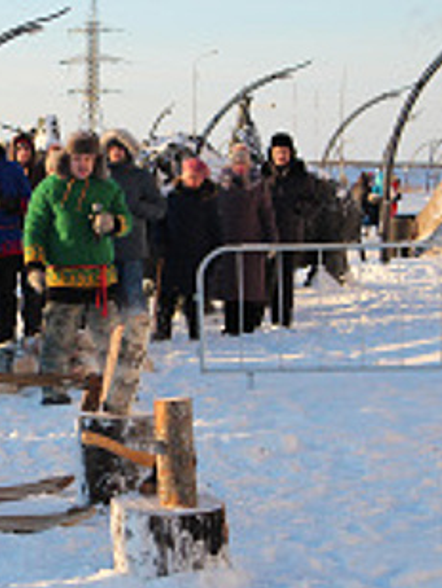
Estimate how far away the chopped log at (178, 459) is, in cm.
482.8
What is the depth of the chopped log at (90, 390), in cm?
624.2
